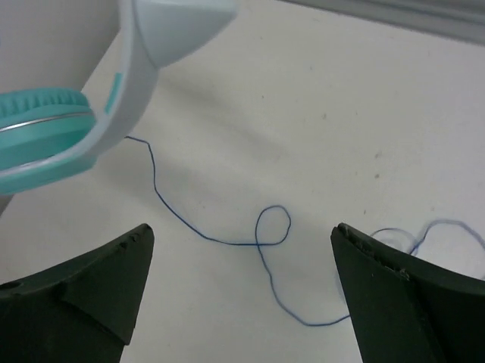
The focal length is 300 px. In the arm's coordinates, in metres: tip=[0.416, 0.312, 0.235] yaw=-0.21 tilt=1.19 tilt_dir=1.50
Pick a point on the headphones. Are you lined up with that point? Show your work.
Headphones: at (54, 138)
Spot straight below the gripper: (304, 261)
Offset right in the image ≈ -0.099 m
Offset up in the image ≈ 0.052 m
Image right, in the arm's axes = (cos(yaw), sin(yaw)) = (cos(-0.21), sin(-0.21)) = (0.978, -0.208)
Image up, in the arm's axes = (-sin(yaw), cos(yaw)) = (0.208, 0.978)
Move = offset right × image right + offset up × image up = -0.099 × (0.978, -0.208) + 0.052 × (0.208, 0.978) = (-0.086, 0.071) m
Target = tip + move = (0.416, 0.312) + (-0.086, 0.071) = (0.330, 0.383) m
Length of the move = √((-0.086)² + 0.071²) = 0.112 m
Lined up (within 0.02 m)? 0.112 ≥ 0.02, so no
